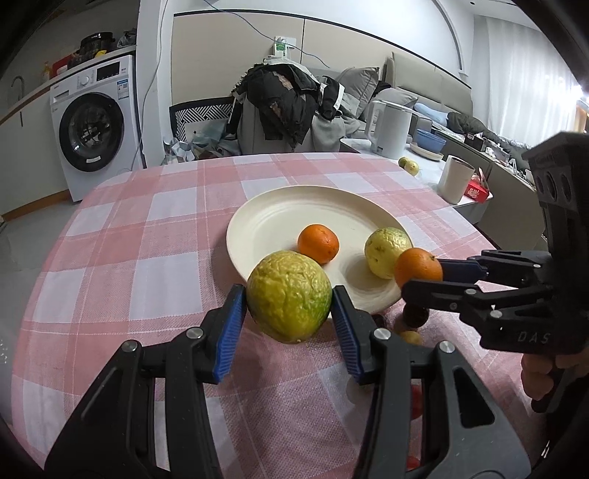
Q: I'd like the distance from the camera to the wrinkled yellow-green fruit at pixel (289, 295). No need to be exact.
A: Approximately 10 centimetres
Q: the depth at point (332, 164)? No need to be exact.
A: Approximately 52 centimetres
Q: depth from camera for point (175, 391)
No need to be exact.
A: Approximately 5 centimetres
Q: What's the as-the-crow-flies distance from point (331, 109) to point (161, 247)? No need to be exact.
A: Approximately 126 centimetres
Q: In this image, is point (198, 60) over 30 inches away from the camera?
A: Yes
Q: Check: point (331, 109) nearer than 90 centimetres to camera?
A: No
